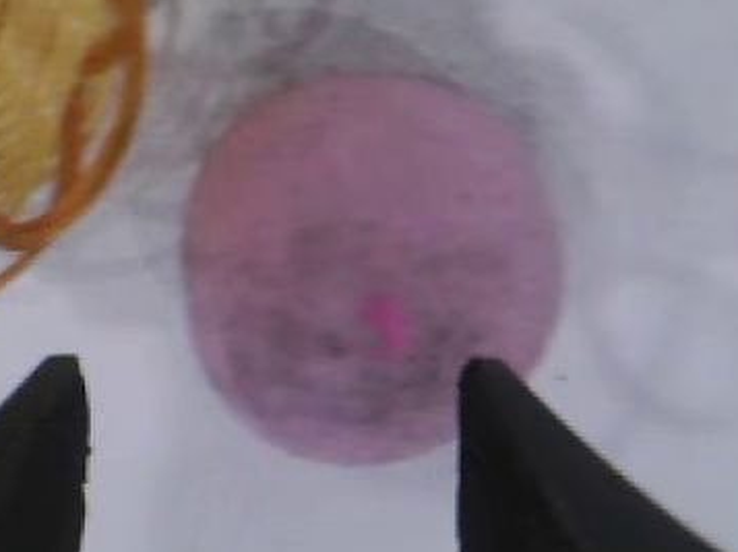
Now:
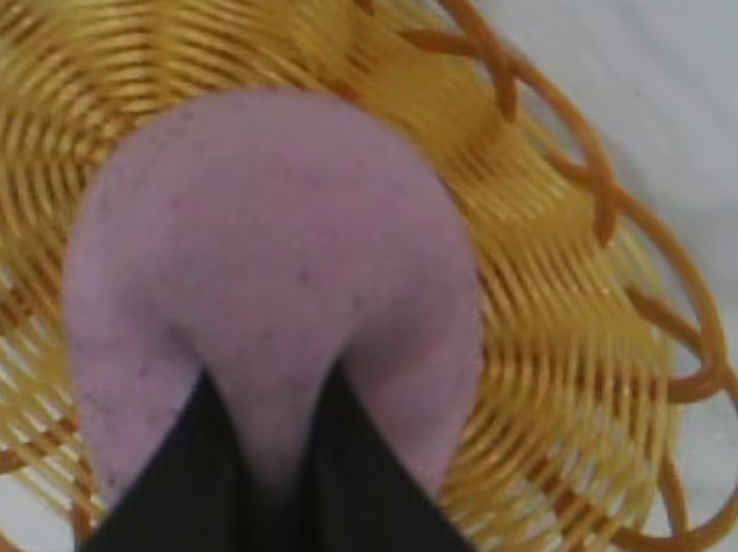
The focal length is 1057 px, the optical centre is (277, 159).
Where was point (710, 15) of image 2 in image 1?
out of view
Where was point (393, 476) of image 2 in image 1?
on the gripper
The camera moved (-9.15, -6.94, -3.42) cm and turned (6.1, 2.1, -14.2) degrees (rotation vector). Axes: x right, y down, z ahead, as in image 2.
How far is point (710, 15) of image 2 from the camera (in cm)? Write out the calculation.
In image 1: out of view, so can't triangulate
Estimated depth ≈ 20.2 cm
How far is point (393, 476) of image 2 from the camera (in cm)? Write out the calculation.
In image 1: it moves with the camera, so can't triangulate
Estimated depth ≈ 9.3 cm
